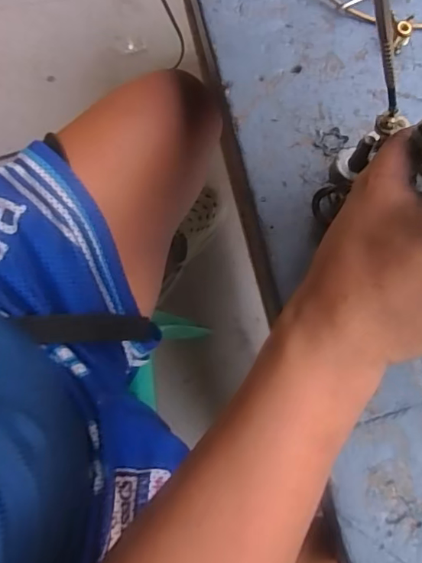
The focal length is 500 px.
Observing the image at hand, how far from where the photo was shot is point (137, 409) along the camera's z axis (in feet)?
1.58

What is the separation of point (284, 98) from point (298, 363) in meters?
0.24

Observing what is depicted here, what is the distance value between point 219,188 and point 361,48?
0.66m

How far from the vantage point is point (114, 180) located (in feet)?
1.68

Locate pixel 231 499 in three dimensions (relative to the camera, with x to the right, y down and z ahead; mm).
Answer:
(13, 93, 239)

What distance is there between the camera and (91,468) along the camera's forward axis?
434mm

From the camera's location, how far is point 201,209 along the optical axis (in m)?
1.01

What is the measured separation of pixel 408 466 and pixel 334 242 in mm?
163

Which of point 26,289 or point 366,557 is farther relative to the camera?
point 26,289

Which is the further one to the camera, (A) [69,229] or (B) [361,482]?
(A) [69,229]

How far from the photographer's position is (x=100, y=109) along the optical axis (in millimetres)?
530

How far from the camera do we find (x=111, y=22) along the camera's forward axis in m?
1.26

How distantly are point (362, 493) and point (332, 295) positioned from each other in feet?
0.48

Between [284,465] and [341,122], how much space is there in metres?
0.26

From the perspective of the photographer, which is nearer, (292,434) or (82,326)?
(292,434)

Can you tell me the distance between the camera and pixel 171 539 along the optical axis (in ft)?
0.81

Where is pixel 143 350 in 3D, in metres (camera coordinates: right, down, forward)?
(-0.060, 0.064, 0.550)

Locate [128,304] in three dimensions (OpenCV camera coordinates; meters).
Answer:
(-0.072, 0.016, 0.512)

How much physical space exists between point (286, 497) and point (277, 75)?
12.28 inches

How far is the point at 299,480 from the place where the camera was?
241 mm

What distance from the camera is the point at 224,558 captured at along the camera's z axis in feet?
0.78

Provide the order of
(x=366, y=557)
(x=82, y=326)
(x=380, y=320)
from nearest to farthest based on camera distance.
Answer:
(x=380, y=320)
(x=366, y=557)
(x=82, y=326)

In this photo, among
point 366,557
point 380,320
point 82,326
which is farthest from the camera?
point 82,326
